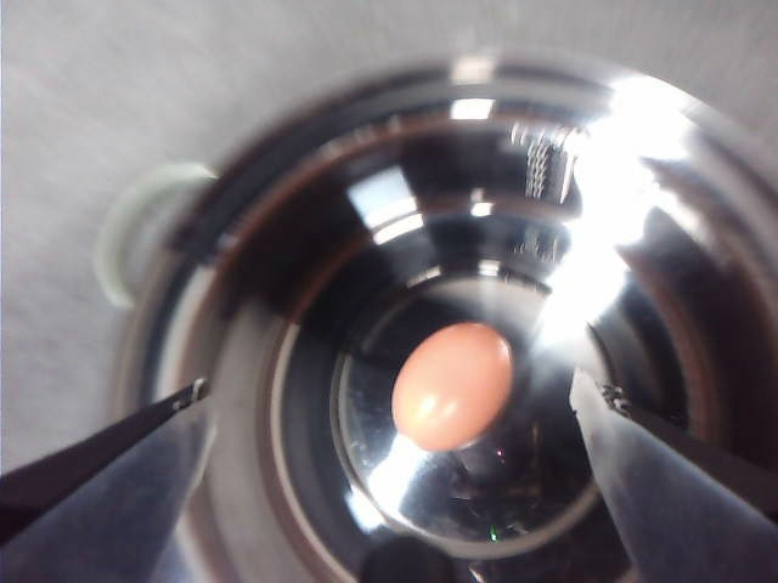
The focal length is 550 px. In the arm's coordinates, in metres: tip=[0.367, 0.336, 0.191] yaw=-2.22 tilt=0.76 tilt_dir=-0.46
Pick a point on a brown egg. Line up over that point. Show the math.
Brown egg: at (452, 385)
Spot straight below the gripper: (433, 434)
Gap right in the picture ≈ 0.008 m
Gap up in the picture ≈ 0.017 m
Picture right, in the arm's axes = (cos(yaw), sin(yaw)) = (cos(-2.22), sin(-2.22)) = (-0.605, -0.797)
Picture up, in the arm's axes = (-sin(yaw), cos(yaw)) = (0.797, -0.605)
Move = gap right * picture right + gap up * picture up = 0.008 * (-0.605, -0.797) + 0.017 * (0.797, -0.605) = (0.009, -0.017) m
Target = tip + move = (0.367, 0.336) + (0.009, -0.017) = (0.376, 0.319) m
Length of the move = sqrt(0.009^2 + (-0.017)^2) = 0.019 m
Lined up before the move (within 0.02 m)? 0.019 < 0.02, so yes
